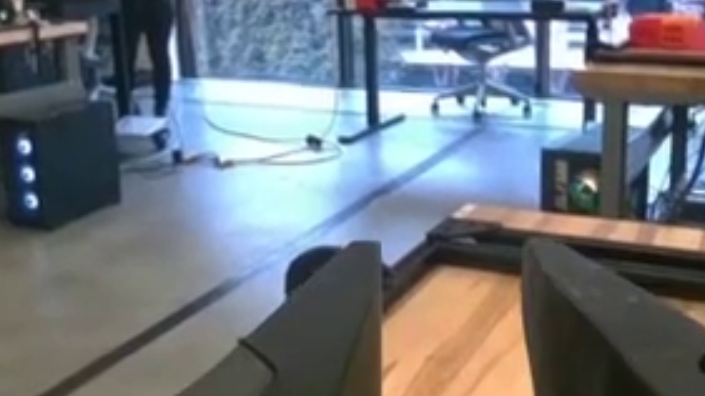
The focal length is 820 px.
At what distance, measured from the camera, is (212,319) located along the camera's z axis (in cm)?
274.4

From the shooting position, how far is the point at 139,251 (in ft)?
11.030

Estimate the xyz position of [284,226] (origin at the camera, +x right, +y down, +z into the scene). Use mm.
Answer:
(-289, 120, 3572)

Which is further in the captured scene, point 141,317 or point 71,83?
point 71,83

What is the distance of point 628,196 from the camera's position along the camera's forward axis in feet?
7.337

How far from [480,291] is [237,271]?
2444 mm

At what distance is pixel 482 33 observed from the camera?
190.89 inches

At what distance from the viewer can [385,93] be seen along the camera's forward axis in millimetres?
5320

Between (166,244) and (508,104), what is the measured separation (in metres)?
2.462

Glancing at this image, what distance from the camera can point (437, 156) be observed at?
4488mm

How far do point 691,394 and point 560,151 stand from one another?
2.558 meters

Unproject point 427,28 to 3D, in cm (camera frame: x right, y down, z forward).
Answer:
(47.6, -106.4, 502.3)

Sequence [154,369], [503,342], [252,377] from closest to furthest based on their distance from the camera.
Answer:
[252,377] → [503,342] → [154,369]

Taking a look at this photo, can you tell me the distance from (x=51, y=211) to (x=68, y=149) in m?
0.286

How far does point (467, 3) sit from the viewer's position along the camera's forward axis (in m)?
4.610

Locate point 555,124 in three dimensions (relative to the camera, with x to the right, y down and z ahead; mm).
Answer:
(1236, -451, 4864)

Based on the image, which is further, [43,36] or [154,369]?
[43,36]

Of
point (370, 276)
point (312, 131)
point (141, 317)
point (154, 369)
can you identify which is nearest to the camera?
point (370, 276)

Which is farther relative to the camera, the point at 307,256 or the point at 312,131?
the point at 312,131

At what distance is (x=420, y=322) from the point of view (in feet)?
2.247

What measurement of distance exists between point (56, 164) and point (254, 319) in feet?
4.715

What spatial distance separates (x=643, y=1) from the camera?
14.252ft

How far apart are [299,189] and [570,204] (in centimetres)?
178.5
